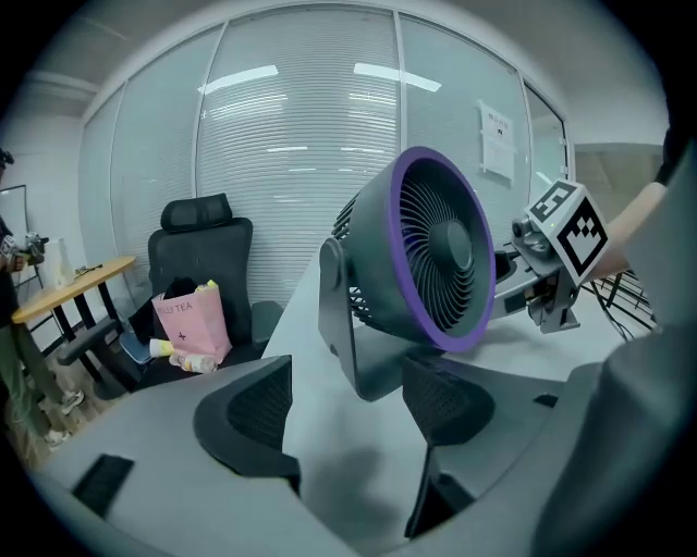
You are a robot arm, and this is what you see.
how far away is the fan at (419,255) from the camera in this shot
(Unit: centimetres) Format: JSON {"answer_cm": 10.4}
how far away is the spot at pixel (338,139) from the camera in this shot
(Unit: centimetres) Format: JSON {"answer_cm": 64.5}
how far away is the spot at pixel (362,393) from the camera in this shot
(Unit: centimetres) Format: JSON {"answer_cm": 11.4}
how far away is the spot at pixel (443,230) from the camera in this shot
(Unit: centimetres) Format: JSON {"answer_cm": 10.3}
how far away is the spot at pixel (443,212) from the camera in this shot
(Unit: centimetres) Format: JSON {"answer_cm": 12.4}
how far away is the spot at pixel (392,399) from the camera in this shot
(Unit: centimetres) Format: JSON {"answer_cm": 12.2}
